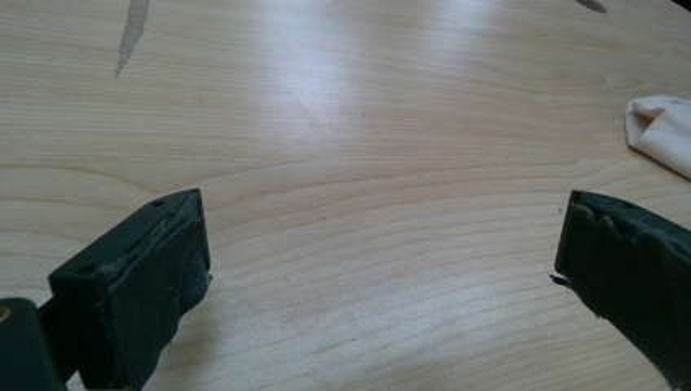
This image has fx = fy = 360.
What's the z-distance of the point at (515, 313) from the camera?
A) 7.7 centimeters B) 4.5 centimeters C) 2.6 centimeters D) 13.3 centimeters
D
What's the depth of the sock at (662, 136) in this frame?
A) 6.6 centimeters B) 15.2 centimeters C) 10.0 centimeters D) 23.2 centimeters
D
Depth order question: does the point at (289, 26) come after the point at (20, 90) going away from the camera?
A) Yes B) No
A
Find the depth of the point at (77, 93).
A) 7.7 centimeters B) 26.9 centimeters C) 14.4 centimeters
C
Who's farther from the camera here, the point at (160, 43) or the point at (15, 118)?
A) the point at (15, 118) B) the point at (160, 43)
B
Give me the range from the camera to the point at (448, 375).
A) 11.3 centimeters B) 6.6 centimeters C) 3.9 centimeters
A
